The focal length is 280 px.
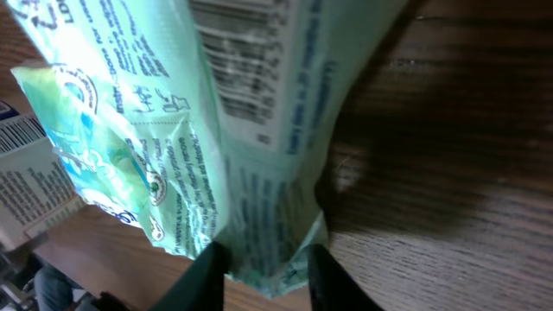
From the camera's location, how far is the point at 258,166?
0.073m

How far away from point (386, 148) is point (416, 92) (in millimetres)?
17

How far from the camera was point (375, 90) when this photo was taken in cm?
7.2

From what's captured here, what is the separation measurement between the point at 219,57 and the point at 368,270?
91 millimetres

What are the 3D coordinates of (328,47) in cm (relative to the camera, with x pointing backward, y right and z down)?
(-6.0, 1.2, -2.3)

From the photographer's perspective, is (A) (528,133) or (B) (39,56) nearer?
(A) (528,133)

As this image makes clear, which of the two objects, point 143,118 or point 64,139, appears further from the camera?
point 64,139

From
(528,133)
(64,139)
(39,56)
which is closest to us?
(528,133)

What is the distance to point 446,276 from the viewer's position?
0.292 ft

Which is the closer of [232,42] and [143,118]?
[232,42]

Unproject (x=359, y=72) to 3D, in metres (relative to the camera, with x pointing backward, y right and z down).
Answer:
(-0.071, 0.022, -0.021)

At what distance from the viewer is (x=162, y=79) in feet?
0.253

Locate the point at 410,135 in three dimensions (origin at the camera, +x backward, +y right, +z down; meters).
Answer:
(-0.073, 0.036, -0.005)

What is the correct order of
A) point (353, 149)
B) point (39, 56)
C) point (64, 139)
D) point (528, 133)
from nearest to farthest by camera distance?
point (528, 133) → point (353, 149) → point (64, 139) → point (39, 56)

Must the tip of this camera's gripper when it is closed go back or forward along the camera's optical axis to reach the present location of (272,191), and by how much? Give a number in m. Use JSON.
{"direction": "back", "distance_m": 0.019}

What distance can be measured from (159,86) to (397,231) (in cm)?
8.5

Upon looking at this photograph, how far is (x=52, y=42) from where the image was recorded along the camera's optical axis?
87mm

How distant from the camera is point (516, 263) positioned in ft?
0.248

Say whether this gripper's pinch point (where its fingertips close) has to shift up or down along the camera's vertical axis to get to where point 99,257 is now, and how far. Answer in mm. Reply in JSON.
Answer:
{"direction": "down", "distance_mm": 73}

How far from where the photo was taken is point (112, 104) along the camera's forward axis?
8.9 centimetres

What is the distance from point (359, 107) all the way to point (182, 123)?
0.051 metres

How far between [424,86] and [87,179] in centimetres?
12.5

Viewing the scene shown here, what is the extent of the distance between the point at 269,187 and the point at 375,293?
0.230ft

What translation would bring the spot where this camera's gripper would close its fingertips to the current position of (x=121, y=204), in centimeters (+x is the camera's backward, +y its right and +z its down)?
(-2.0, -6.3, -1.4)

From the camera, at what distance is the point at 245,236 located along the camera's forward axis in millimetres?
83

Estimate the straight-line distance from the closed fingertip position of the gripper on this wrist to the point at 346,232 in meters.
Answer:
0.028

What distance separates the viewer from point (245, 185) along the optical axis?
0.250 ft
